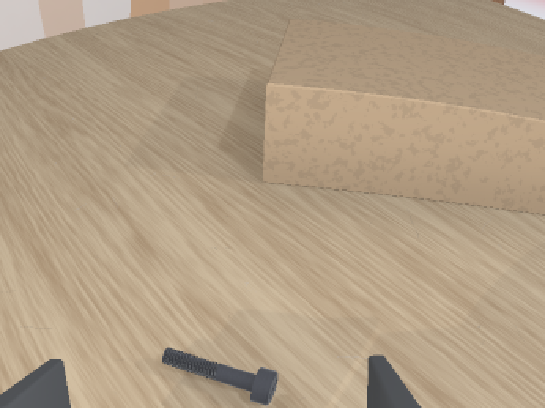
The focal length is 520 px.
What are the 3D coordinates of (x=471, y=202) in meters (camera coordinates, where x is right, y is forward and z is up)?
(0.101, 0.253, 0.002)

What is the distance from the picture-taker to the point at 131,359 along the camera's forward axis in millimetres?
169

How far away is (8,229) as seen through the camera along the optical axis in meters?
0.23

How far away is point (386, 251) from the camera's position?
0.22 meters

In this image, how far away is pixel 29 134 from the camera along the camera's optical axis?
0.30 metres

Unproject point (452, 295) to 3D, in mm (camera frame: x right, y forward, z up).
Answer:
(73, 200, -36)

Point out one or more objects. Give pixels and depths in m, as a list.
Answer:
- bolt (226, 375): 0.156 m

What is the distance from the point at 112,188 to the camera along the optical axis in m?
0.25

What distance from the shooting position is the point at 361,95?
229mm

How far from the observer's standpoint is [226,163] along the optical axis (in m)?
0.28

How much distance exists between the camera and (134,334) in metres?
0.18
